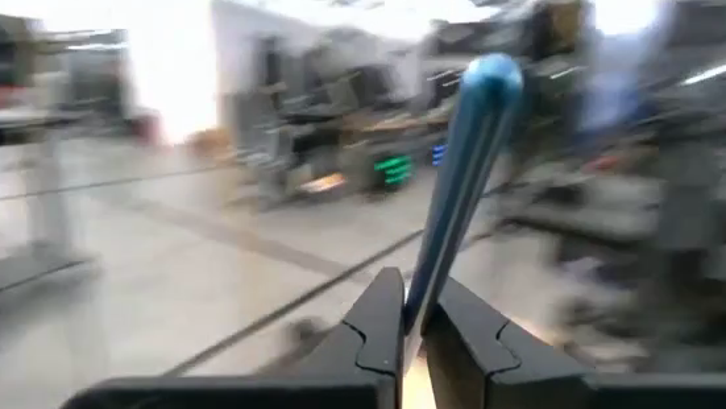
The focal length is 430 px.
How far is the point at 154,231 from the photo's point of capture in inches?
138.57

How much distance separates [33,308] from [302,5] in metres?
4.320

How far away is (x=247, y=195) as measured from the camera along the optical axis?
4681 millimetres

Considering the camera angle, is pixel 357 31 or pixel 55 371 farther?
pixel 357 31

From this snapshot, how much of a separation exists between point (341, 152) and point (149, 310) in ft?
9.239

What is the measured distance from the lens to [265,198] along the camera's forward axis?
15.113 feet

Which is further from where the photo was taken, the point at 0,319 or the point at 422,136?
the point at 422,136

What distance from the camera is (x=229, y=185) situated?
16.696 ft

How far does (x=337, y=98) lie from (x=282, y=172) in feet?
3.240

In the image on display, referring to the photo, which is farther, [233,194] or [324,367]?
[233,194]

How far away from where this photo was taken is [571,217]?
34.17 inches

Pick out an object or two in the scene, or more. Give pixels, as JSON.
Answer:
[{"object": "blue brush", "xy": [465, 164]}]

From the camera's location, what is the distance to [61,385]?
173.7 cm

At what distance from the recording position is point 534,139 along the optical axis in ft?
3.076

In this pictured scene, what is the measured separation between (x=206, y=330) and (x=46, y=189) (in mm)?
1439

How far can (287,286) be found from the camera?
2.667 m

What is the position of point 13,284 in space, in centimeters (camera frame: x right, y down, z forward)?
(-186.8, 42.6, 227.4)

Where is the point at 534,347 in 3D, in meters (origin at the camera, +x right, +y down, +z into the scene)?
(0.026, 0.022, 0.065)
